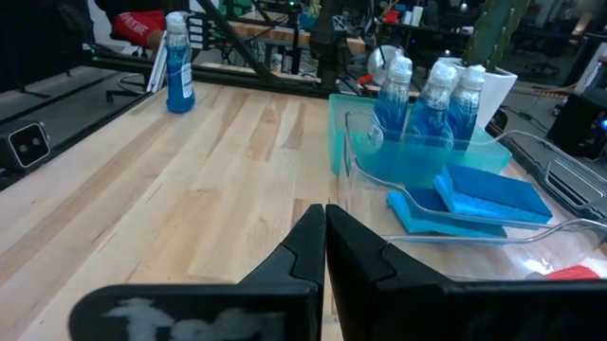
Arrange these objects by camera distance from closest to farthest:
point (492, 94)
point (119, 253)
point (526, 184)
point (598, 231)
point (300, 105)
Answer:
point (119, 253), point (526, 184), point (598, 231), point (492, 94), point (300, 105)

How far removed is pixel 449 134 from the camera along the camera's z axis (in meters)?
0.454

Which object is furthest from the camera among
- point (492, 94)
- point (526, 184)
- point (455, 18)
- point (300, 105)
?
point (455, 18)

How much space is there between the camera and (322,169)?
1.514 feet

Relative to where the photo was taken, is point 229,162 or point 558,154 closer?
point 229,162

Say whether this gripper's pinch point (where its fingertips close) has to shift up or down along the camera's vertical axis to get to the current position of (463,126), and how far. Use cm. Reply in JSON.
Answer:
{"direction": "up", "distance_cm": 8.4}

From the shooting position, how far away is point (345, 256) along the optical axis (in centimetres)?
7.9

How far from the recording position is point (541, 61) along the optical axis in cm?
361.1

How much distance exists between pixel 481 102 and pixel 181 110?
569 millimetres

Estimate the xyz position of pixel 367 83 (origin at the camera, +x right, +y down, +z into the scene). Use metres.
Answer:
(0.172, -0.231, 0.812)

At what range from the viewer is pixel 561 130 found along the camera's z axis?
283.8 cm

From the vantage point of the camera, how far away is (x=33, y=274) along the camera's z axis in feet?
0.841

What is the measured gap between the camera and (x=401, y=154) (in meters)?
0.427

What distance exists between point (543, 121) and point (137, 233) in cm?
421.8

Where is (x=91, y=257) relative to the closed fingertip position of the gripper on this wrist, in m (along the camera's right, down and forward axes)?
(-0.203, 0.060, 0.169)

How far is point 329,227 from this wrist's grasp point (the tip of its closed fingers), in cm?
1.9

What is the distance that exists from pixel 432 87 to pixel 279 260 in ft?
1.398

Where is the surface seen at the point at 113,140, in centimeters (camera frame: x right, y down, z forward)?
(-28.5, -4.6, 46.1)

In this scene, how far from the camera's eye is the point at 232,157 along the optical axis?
0.460 meters

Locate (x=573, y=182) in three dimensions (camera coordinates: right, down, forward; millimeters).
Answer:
(472, 19, 530)

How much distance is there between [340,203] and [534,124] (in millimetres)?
3819

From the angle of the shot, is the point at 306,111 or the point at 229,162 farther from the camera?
the point at 306,111

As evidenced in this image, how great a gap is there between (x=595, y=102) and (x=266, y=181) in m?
3.366

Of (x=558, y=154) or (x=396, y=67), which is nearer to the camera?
(x=396, y=67)

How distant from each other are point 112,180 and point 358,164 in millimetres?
314

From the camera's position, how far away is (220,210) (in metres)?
0.354

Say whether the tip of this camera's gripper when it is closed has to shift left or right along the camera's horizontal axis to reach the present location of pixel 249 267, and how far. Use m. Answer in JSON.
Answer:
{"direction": "left", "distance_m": 0.060}
